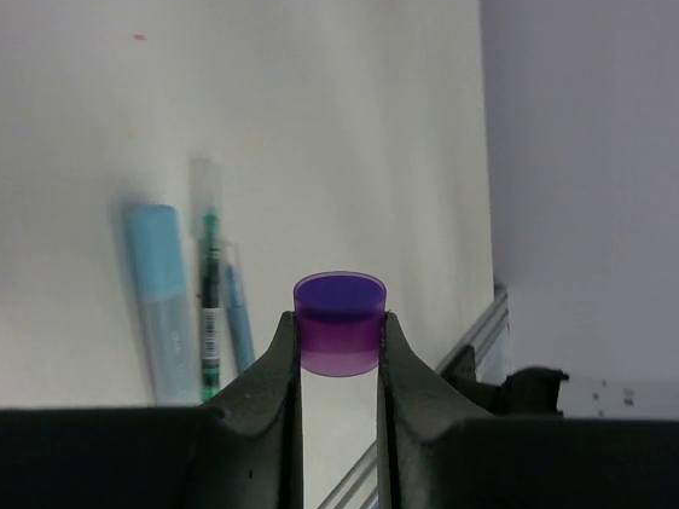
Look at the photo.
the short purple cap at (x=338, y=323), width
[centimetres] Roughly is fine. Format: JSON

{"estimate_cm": 2}

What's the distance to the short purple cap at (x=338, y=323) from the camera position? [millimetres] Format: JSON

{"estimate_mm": 131}

